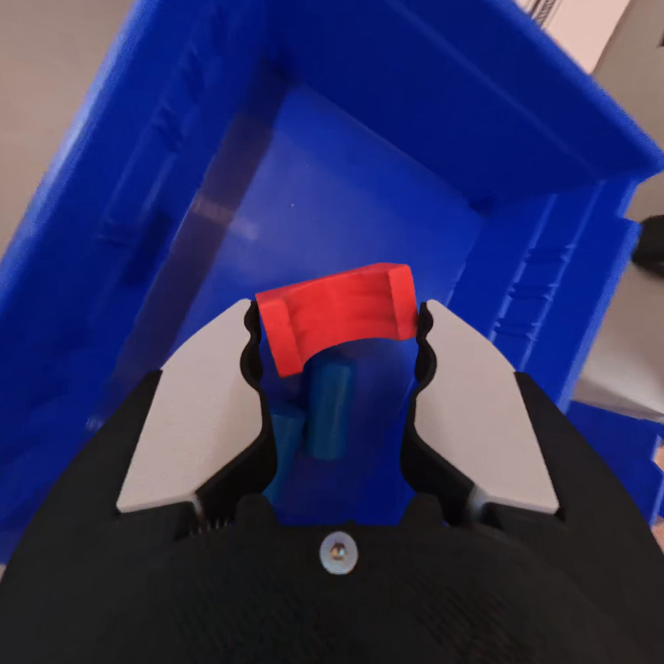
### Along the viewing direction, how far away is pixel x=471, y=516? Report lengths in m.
0.065m

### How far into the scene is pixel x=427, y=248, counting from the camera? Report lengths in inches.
9.3in

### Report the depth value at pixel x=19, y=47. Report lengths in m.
0.164m

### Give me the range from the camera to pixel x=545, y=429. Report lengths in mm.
73mm

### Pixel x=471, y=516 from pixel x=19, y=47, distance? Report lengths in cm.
27.3cm

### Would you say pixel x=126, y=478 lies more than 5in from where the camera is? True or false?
false

